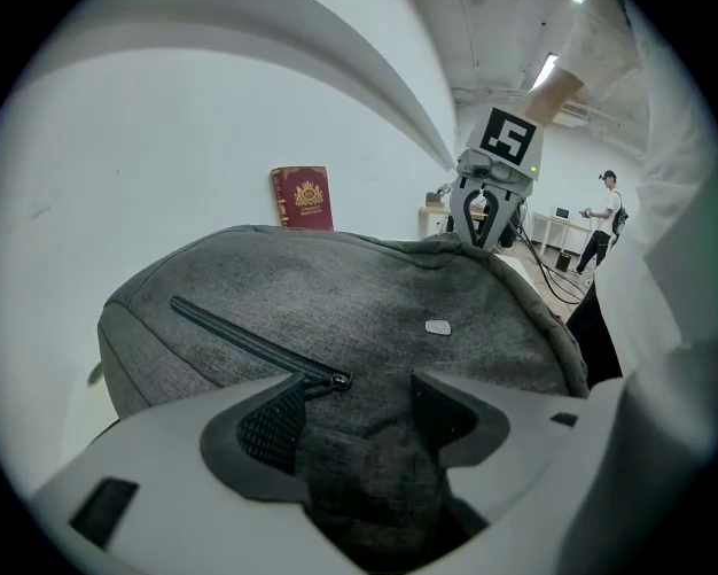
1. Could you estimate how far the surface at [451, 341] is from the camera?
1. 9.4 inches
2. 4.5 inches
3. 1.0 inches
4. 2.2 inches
2. 4.5 inches
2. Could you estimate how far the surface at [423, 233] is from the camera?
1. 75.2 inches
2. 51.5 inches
1. 75.2 inches
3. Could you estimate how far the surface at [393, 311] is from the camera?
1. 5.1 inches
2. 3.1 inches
1. 5.1 inches
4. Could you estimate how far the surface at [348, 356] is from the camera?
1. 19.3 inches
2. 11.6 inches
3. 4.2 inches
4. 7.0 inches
3. 4.2 inches
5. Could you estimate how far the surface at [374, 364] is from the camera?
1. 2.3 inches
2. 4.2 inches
2. 4.2 inches
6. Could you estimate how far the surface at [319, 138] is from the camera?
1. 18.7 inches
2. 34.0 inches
1. 18.7 inches
